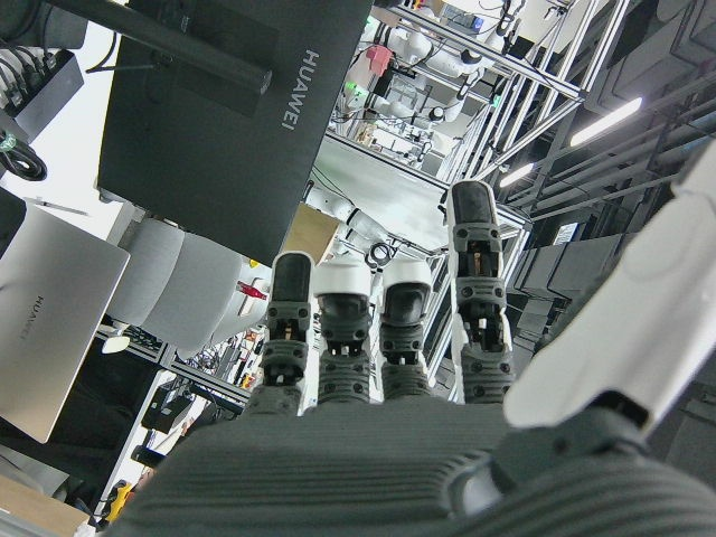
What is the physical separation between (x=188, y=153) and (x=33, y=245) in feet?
0.961

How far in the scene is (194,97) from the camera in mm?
735

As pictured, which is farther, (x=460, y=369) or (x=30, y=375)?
(x=30, y=375)

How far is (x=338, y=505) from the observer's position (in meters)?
0.084

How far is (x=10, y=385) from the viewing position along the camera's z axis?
0.795 meters

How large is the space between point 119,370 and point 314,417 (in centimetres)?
226.4

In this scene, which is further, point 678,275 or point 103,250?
point 103,250

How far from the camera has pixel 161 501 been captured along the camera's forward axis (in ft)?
0.296

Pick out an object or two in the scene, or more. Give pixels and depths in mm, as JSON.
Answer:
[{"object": "dark monitor", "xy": [225, 112], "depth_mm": 734}]

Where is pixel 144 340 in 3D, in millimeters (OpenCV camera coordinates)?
(-855, 273, 2066)

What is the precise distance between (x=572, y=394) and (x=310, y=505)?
46 millimetres

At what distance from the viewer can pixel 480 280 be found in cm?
18.0

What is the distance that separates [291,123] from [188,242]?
144.9 centimetres

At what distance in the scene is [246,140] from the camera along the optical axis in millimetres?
744

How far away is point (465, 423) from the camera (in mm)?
105

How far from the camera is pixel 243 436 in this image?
0.101 m

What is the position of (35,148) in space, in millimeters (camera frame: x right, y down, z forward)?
(-511, -196, 814)

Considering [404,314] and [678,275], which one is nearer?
[678,275]
